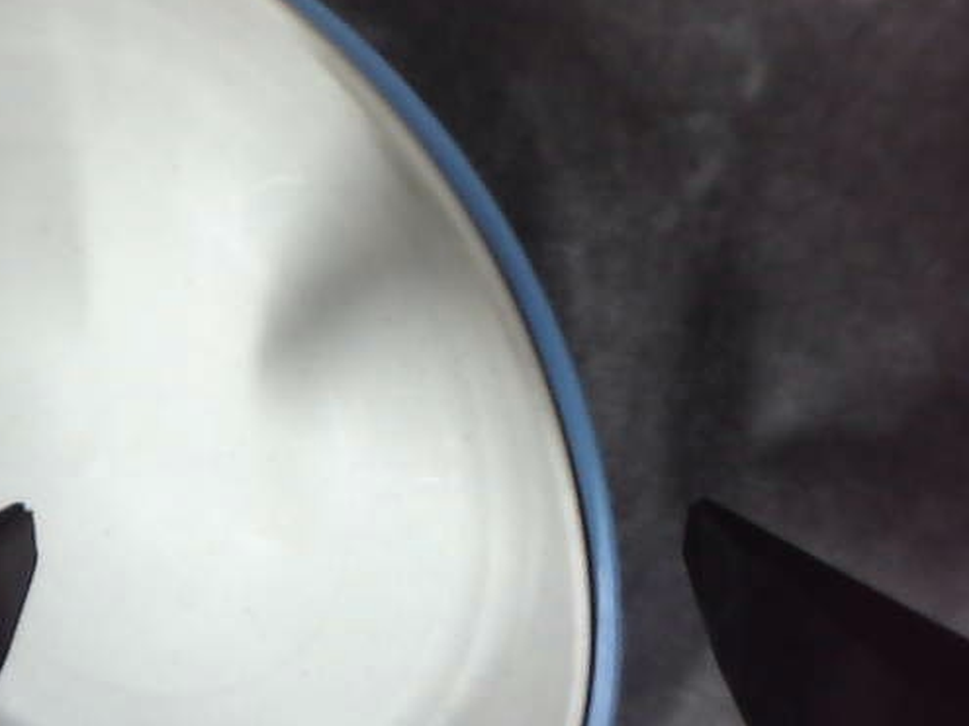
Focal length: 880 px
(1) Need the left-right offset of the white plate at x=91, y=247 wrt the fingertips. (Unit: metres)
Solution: 0.050 m left.
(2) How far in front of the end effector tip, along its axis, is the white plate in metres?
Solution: 0.052 m.
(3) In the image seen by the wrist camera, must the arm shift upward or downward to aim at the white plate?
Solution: Up.
